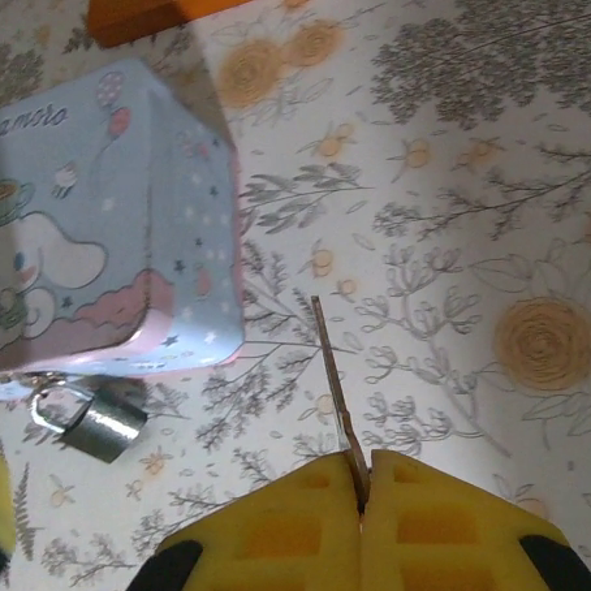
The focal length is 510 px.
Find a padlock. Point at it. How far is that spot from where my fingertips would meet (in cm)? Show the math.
Where the fingertips would meet: at (359, 482), depth ≈ 9.3 cm
Padlock: at (107, 422), depth ≈ 24.3 cm
Forward = object depth − fingertip depth = 24.3 − 9.3 = 15.0 cm
Right of the fingertips ≈ -11.9 cm
Down from the fingertips ≈ 2.9 cm
Straight-line distance = √(forward² + right² + down²) = √(15.0² + (-11.9)² + 2.9²) = 19.4 cm
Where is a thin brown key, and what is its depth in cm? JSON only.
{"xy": [358, 477], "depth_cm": 8.0}
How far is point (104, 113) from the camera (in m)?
0.214
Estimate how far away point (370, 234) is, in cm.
24.3
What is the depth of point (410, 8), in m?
0.267
